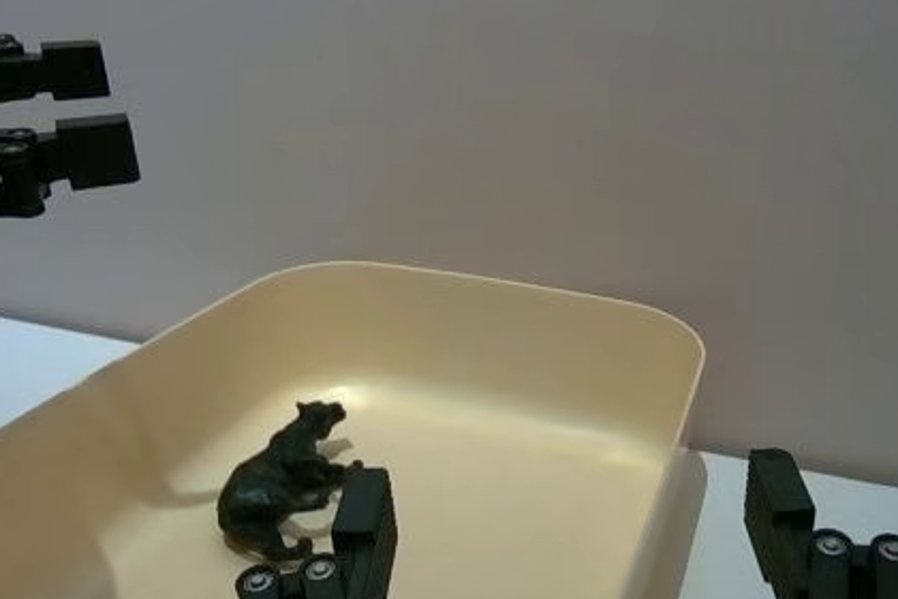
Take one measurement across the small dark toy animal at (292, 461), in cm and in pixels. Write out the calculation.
True size ~ 8.3 cm
Opposite edges: (249, 555), (321, 402)
Size in the image = sqrt((321 - 249)**2 + (555 - 402)**2) = 169 px
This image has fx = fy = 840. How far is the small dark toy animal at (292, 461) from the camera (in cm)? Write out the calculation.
Distance = focal length * true size / size in the image = 840 * 8.3 / 169 = 41.3 cm
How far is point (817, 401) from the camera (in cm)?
44.2
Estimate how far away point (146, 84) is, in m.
0.47
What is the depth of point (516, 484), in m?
0.43
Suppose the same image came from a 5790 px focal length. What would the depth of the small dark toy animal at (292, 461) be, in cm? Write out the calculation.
Distance = focal length * true size / size in the image = 5790 * 8.3 / 169 = 284.4 cm
